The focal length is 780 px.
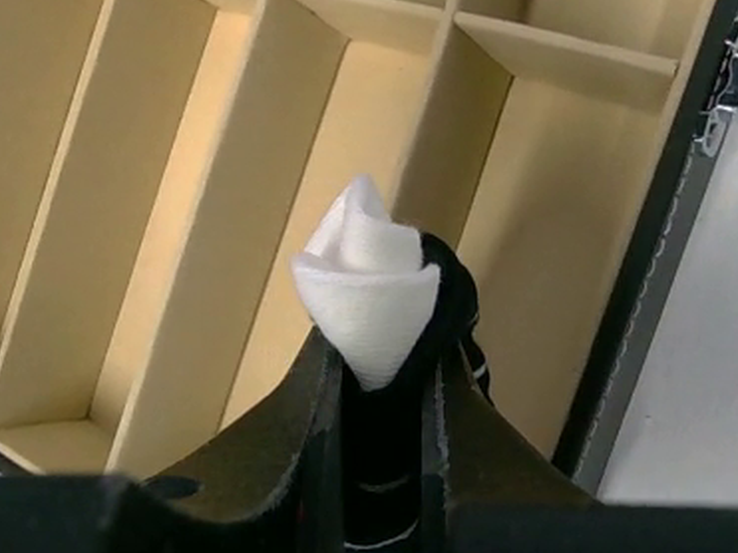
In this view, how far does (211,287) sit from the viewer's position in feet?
0.791

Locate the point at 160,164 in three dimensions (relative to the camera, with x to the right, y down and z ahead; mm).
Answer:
(-74, -40, 283)

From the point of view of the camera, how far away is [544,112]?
8.75 inches

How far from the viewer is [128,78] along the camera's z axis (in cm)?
26.0

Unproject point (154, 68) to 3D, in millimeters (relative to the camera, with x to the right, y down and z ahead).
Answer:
(-72, -70, 266)

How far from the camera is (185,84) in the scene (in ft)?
0.916

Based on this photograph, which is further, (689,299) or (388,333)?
(689,299)

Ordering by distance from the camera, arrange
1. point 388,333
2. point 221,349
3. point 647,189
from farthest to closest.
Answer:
1. point 221,349
2. point 647,189
3. point 388,333

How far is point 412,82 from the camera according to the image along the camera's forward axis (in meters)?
0.242

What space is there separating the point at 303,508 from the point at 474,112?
0.157 metres

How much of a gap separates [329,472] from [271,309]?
6.78 inches

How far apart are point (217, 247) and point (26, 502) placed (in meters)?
0.205

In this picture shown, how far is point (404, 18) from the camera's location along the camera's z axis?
0.202 m

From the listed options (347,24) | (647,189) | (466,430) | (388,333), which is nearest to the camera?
(466,430)

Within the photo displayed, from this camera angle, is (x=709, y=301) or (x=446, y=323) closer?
(x=446, y=323)

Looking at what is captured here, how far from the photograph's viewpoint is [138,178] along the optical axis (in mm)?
277

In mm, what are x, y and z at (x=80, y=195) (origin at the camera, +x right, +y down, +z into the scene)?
(-94, -27, 261)

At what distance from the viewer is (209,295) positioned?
24.2 centimetres

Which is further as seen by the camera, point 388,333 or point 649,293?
point 649,293

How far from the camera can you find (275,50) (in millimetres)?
227

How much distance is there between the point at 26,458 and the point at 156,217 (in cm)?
9.1

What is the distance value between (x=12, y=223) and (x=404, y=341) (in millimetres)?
234

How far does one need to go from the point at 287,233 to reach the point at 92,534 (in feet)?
0.732
